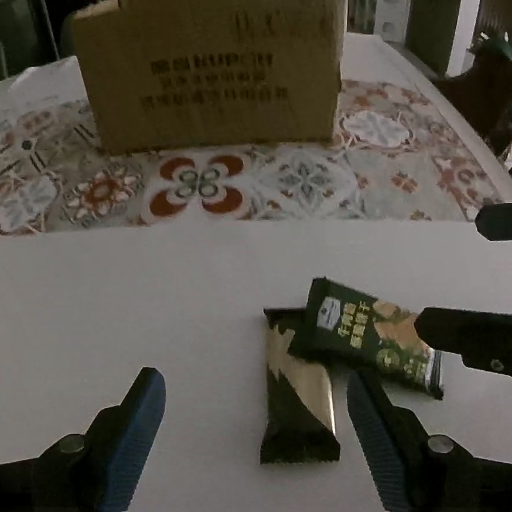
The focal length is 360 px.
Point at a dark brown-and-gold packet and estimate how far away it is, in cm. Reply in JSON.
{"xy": [299, 400], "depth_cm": 17.8}
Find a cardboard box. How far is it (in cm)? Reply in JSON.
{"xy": [211, 66], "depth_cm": 26.3}
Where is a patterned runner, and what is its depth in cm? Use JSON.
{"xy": [38, 189], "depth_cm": 31.5}
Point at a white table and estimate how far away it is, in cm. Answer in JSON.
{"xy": [26, 341], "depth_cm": 21.2}
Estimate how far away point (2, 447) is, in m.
0.167
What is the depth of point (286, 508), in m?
0.154
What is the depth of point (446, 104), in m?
0.402
